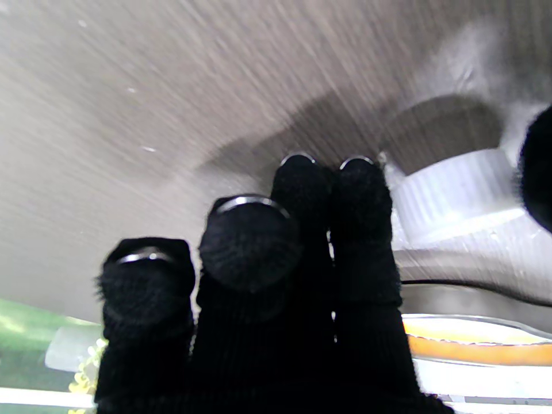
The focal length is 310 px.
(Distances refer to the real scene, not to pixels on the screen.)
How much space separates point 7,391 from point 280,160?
1.306 feet

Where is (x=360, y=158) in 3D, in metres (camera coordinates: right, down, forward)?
(0.026, -0.015, 0.096)

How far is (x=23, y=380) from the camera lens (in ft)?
1.06

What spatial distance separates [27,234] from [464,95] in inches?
7.89

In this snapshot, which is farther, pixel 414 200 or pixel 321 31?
pixel 414 200

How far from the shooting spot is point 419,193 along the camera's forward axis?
90 mm

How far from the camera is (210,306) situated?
0.07 m

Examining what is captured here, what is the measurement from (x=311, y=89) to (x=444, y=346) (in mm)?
284

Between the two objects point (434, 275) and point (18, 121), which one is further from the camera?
point (434, 275)

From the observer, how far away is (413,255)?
14.7 cm

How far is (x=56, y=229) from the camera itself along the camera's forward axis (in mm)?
154

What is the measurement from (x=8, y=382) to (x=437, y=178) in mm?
428

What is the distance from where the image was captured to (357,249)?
95 millimetres

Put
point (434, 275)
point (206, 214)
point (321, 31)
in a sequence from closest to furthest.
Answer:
point (321, 31)
point (206, 214)
point (434, 275)

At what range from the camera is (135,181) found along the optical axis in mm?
113

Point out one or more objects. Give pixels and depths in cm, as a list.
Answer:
- white cap (453, 196): 8.5 cm

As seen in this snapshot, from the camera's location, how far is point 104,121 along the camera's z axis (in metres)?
0.09

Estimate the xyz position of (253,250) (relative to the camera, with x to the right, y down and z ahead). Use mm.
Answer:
(-5, 9, 66)
